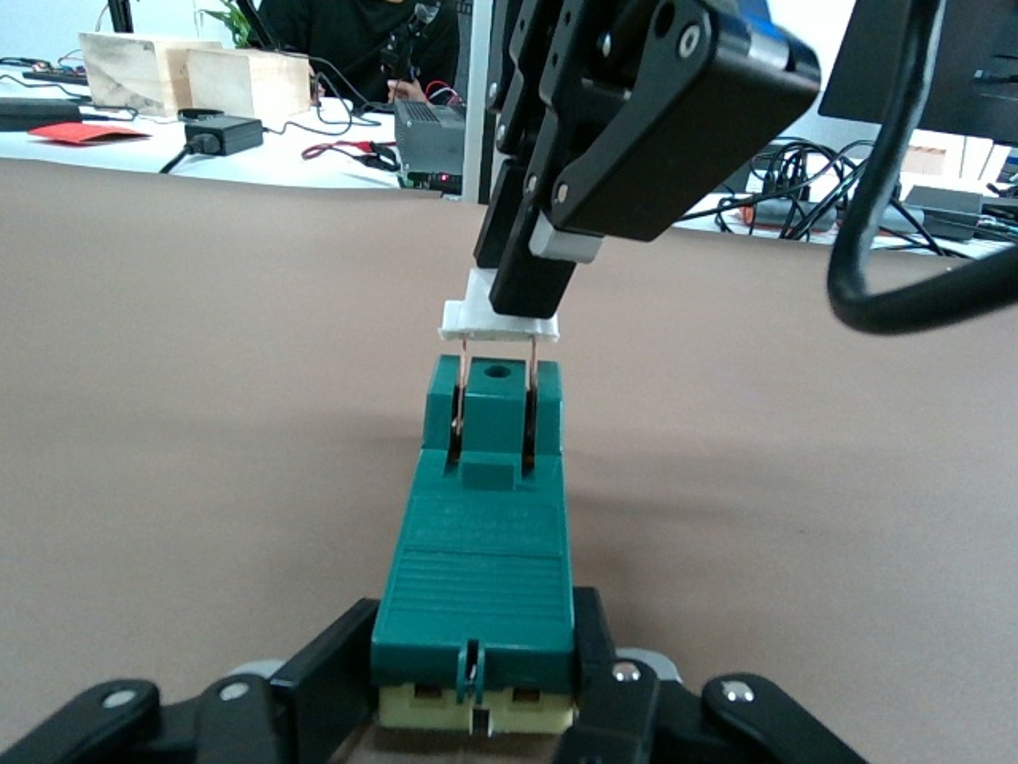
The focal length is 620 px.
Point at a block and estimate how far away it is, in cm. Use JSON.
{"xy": [263, 86], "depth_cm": 88.6}
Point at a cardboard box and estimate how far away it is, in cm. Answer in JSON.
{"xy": [135, 70], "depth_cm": 85.9}
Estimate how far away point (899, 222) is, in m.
0.673
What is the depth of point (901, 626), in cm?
17.7
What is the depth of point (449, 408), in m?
0.177
